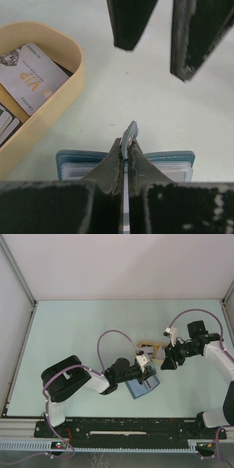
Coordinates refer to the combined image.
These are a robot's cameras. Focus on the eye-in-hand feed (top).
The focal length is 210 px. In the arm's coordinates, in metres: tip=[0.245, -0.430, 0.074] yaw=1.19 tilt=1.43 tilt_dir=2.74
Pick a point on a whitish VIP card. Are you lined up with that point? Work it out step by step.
Whitish VIP card: at (26, 75)
Where the gripper would land if lowered vertically: (119, 169)
Error right in the image ≈ -0.100 m
Error up in the image ≈ 0.087 m
Image right, in the arm's axes = (cos(yaw), sin(yaw)) = (cos(1.19), sin(1.19)) = (0.372, 0.928)
Image up, in the arm's axes = (-sin(yaw), cos(yaw)) = (-0.928, 0.372)
Move = error right * image right + error up * image up = -0.100 * (0.372, 0.928) + 0.087 * (-0.928, 0.372) = (-0.118, -0.060) m
Goal = tip + move = (0.245, -0.430) + (-0.118, -0.060) = (0.127, -0.490) m
Length of the move = sqrt((-0.118)^2 + (-0.060)^2) = 0.132 m
Lined up (within 0.02 m)? 0.132 >= 0.02, so no
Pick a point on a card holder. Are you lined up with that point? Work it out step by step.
Card holder: at (167, 158)
Where the gripper would land if lowered vertically: (119, 169)
Error right in the image ≈ 0.031 m
Error up in the image ≈ -0.009 m, ignoring height (the point only appears above the landing spot because of the viewpoint)
Image right, in the arm's axes = (cos(yaw), sin(yaw)) = (cos(1.19), sin(1.19)) = (0.372, 0.928)
Image up, in the arm's axes = (-sin(yaw), cos(yaw)) = (-0.928, 0.372)
Move = error right * image right + error up * image up = 0.031 * (0.372, 0.928) + (-0.009) * (-0.928, 0.372) = (0.020, 0.025) m
Goal = tip + move = (0.245, -0.430) + (0.020, 0.025) = (0.265, -0.405) m
Length of the move = sqrt(0.020^2 + 0.025^2) = 0.032 m
Lined up (within 0.02 m)? 0.032 >= 0.02, so no
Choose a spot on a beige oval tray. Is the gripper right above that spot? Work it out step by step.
Beige oval tray: at (76, 58)
Where the gripper would land if lowered vertically: (119, 169)
Error right in the image ≈ -0.050 m
Error up in the image ≈ 0.106 m
Image right, in the arm's axes = (cos(yaw), sin(yaw)) = (cos(1.19), sin(1.19)) = (0.372, 0.928)
Image up, in the arm's axes = (-sin(yaw), cos(yaw)) = (-0.928, 0.372)
Move = error right * image right + error up * image up = -0.050 * (0.372, 0.928) + 0.106 * (-0.928, 0.372) = (-0.117, -0.007) m
Goal = tip + move = (0.245, -0.430) + (-0.117, -0.007) = (0.128, -0.437) m
Length of the move = sqrt((-0.117)^2 + (-0.007)^2) = 0.117 m
Lined up (within 0.02 m)? 0.117 >= 0.02, so no
